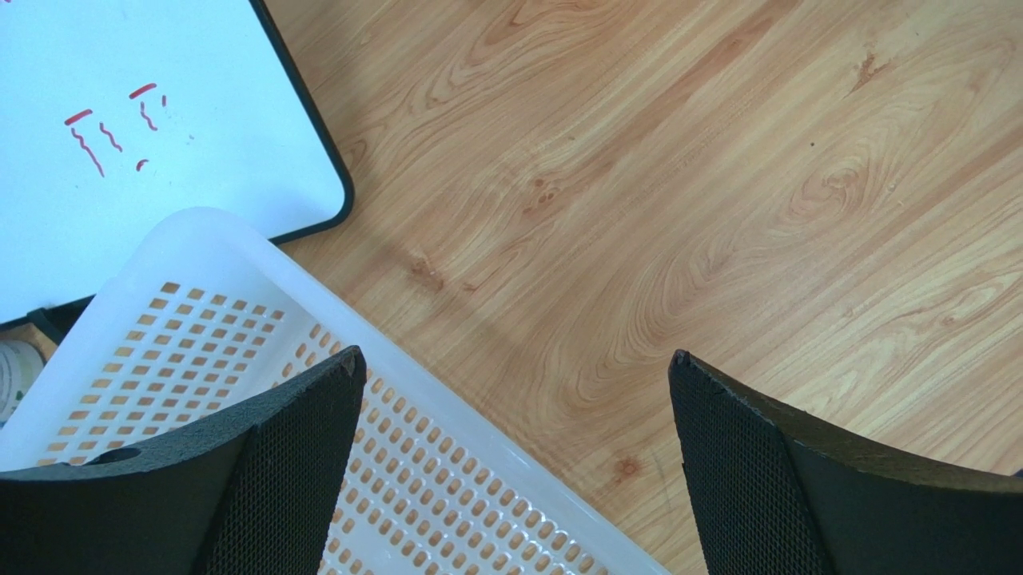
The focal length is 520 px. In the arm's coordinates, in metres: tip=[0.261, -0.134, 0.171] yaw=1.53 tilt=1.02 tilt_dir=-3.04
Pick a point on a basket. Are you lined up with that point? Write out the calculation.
Basket: at (211, 320)
Going straight down, the gripper lands at: (578, 359)
Error right in the image: about -0.201 m
Error up in the image: about 0.020 m
Image right, in the arm's axes = (cos(yaw), sin(yaw)) = (cos(1.53), sin(1.53)) = (0.041, 0.999)
Image up, in the arm's axes = (-sin(yaw), cos(yaw)) = (-0.999, 0.041)
Move = error right * image right + error up * image up = -0.201 * (0.041, 0.999) + 0.020 * (-0.999, 0.041) = (-0.028, -0.200) m
Target = tip + move = (0.261, -0.134) + (-0.028, -0.200) = (0.233, -0.334) m
Distance to move = sqrt((-0.028)^2 + (-0.200)^2) = 0.202 m
Lined up (within 0.02 m)? 0.202 >= 0.02, so no
